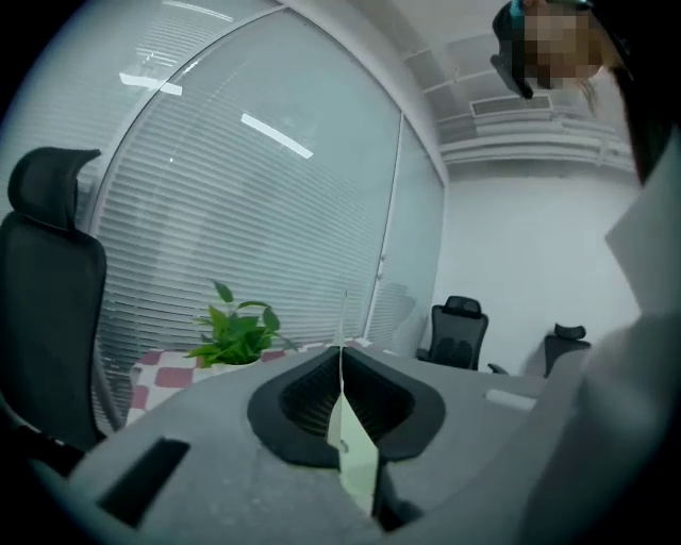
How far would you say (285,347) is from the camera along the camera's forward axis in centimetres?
51.5

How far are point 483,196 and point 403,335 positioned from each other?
1.924 metres

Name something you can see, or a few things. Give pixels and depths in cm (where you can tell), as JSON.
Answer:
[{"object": "plant", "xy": [235, 332], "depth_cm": 26.6}, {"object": "thin green sheet", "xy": [351, 452]}]

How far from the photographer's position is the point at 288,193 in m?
0.491

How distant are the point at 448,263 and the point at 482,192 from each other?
1.070 metres

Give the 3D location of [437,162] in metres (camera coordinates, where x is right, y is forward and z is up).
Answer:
(1.100, 1.472, 1.221)

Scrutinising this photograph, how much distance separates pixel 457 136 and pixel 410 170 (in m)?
1.556

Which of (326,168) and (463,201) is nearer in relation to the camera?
(326,168)

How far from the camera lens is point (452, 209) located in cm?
169.4

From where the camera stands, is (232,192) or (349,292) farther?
(349,292)

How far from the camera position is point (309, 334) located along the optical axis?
0.607m

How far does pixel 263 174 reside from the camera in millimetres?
424

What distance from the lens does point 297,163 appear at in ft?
1.613

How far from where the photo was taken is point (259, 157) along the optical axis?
40.3 cm

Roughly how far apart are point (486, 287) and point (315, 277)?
1.765 metres

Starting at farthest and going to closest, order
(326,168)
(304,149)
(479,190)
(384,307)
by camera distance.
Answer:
(479,190)
(384,307)
(326,168)
(304,149)

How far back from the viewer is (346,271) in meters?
0.712

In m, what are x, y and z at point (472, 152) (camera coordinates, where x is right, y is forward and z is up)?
(1.584, 1.347, 1.403)
